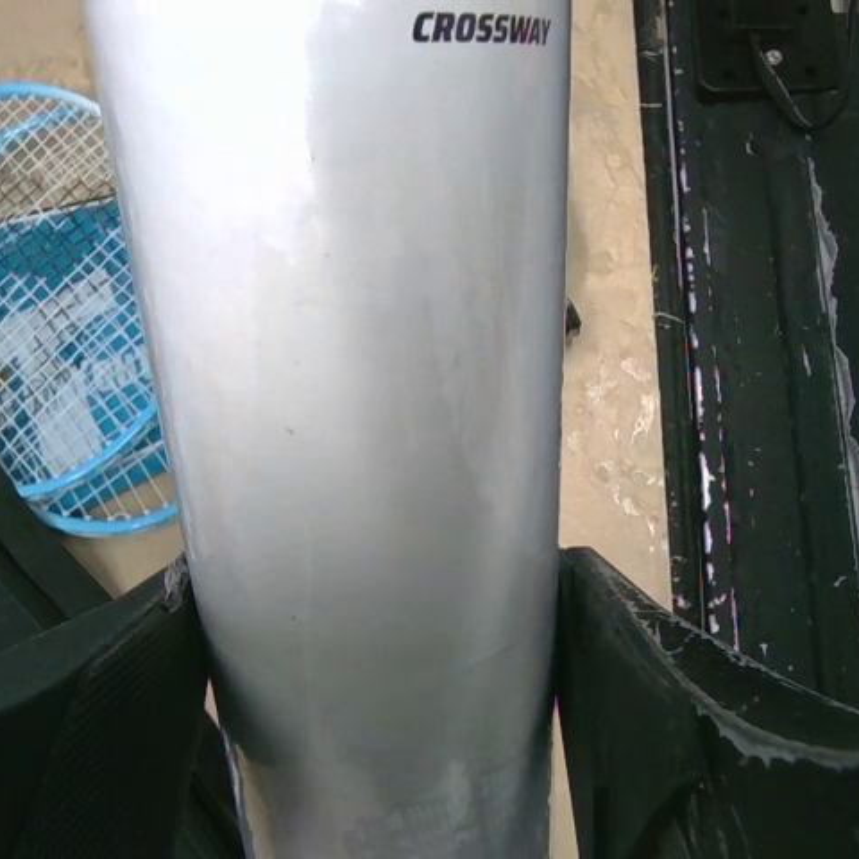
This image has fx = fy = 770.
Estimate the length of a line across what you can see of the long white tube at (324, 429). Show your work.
Real size ≈ 5.3 cm
Edge pixels: (165, 429), (557, 429)
Size in the image = 557 - 165 = 392 px
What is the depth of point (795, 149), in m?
0.375
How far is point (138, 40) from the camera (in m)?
0.080
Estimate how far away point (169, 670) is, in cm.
11.5
